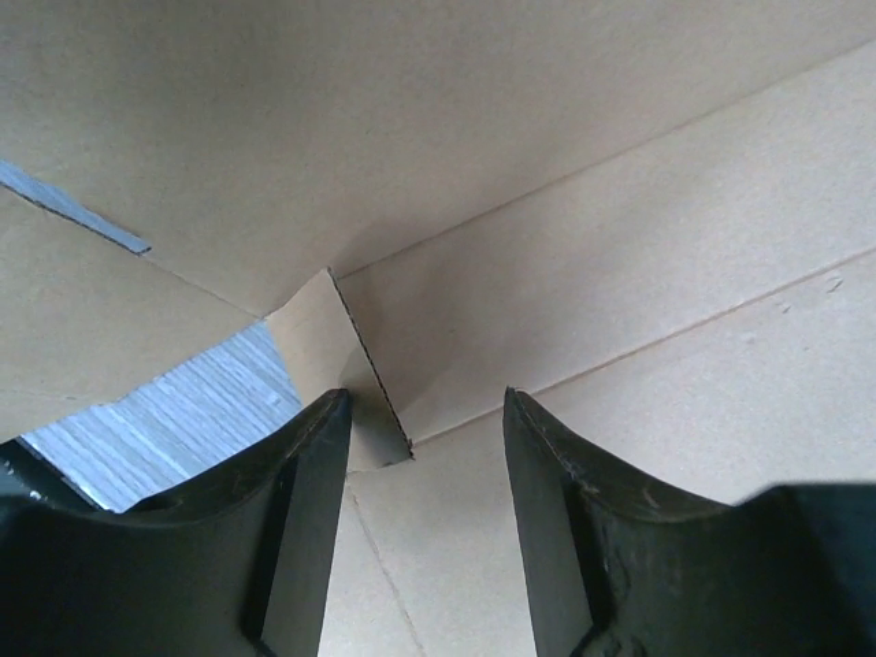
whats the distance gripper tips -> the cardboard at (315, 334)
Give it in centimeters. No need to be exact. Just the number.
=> 4
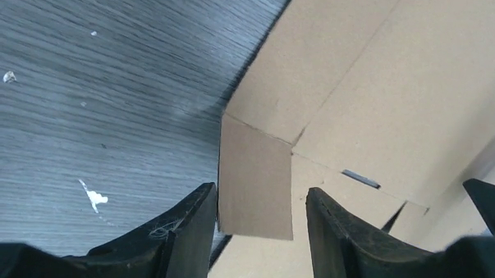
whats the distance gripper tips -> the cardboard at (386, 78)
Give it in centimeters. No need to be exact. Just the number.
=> 12
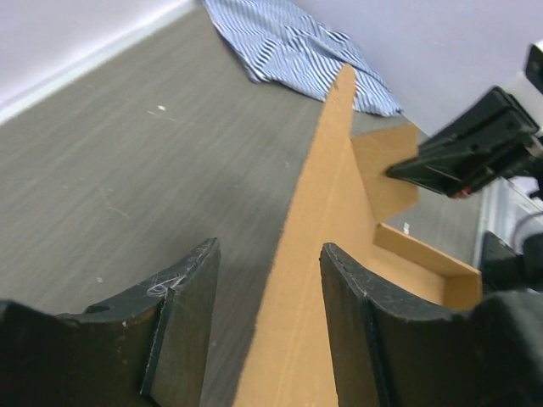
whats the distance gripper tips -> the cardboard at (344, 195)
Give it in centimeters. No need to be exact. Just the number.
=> 16
